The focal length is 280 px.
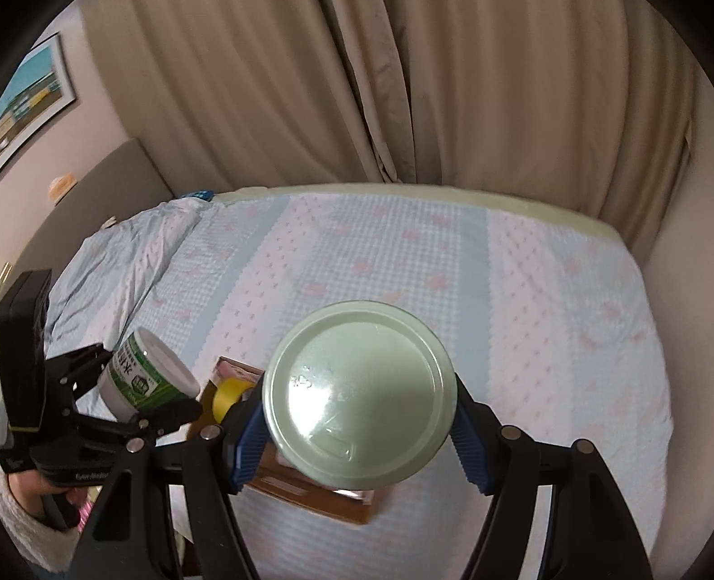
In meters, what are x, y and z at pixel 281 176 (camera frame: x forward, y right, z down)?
(0.950, -0.280, -0.428)

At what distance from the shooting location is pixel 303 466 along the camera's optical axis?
0.073 meters

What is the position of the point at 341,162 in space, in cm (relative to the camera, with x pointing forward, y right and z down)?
(86.4, -5.3, -43.0)

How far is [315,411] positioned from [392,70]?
0.834 metres

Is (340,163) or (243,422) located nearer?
(243,422)

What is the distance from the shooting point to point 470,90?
0.537 meters

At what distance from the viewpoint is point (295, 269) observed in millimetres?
653

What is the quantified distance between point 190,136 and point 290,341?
47.36 inches

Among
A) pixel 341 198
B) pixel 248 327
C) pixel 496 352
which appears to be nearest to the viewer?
pixel 496 352

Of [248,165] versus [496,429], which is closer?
[496,429]

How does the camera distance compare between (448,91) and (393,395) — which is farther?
(448,91)

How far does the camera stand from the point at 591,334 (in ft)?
1.358

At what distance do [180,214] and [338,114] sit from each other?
2.167 feet

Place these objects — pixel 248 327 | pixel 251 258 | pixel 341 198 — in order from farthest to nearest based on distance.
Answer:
1. pixel 341 198
2. pixel 251 258
3. pixel 248 327

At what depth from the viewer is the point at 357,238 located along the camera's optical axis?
0.680 metres

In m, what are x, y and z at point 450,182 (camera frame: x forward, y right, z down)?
(0.829, 0.307, -0.359)

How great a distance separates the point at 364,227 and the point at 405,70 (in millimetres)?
485

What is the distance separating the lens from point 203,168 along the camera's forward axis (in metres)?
0.988

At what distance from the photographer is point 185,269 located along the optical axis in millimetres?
749

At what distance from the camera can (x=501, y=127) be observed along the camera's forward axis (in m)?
0.566

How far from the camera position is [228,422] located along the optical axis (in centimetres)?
6.9

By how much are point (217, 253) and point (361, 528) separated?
30.93 inches

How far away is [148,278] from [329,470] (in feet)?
3.085
